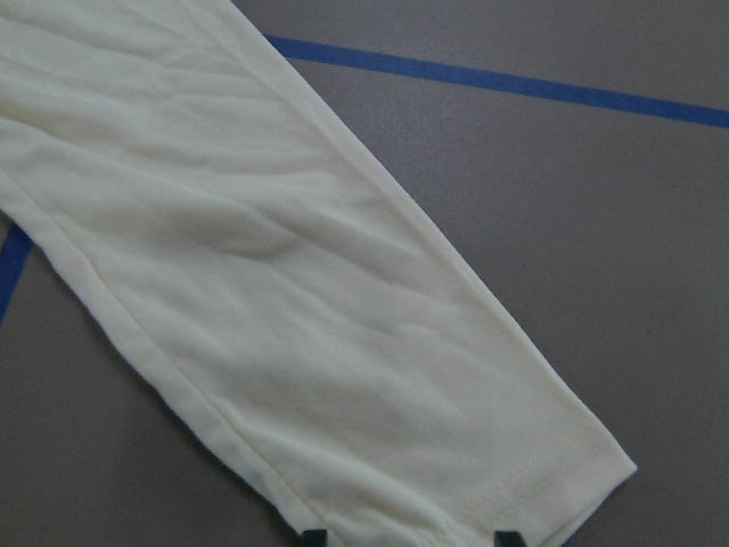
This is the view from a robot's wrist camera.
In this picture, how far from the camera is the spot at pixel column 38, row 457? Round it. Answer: 16 cm
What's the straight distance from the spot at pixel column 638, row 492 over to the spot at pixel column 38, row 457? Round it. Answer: 20 cm
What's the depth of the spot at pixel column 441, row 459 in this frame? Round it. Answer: 17 cm
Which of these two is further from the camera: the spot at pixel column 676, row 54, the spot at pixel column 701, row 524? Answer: The spot at pixel column 676, row 54
